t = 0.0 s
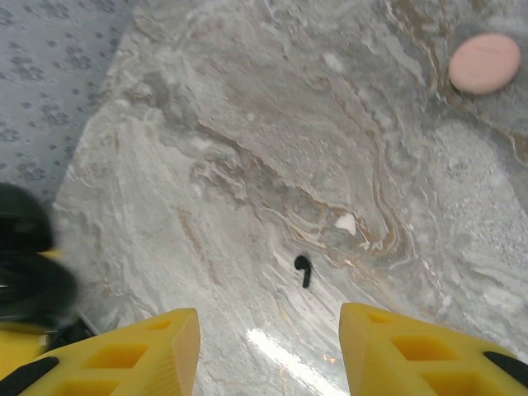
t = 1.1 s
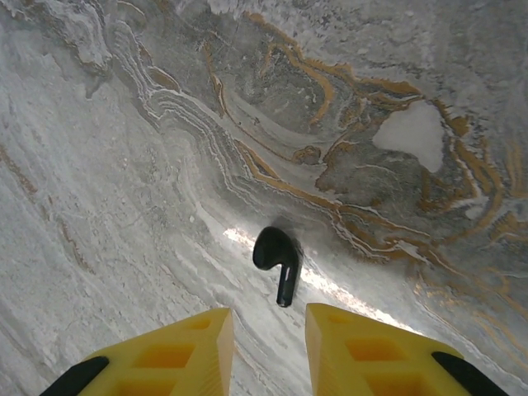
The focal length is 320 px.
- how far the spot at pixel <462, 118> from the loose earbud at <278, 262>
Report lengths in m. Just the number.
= 0.074
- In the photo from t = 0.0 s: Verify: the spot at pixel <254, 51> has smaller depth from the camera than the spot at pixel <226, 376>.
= No.
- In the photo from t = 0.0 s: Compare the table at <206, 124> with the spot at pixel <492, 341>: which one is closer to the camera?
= spot at pixel <492, 341>
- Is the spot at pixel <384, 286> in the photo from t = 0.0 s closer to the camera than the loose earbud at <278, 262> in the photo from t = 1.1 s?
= No.
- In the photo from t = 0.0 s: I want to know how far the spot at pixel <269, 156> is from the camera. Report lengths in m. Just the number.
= 0.373
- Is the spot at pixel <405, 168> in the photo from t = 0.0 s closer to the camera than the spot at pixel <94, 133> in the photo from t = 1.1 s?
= No.
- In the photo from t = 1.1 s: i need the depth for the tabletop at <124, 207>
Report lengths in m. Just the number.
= 0.150
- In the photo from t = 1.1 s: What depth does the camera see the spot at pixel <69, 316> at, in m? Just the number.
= 0.185
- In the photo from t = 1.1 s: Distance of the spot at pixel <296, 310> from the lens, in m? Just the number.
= 0.127
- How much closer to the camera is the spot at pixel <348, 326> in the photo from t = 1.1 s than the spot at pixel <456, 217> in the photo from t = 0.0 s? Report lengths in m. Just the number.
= 0.192
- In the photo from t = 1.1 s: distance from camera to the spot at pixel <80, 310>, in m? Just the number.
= 0.180
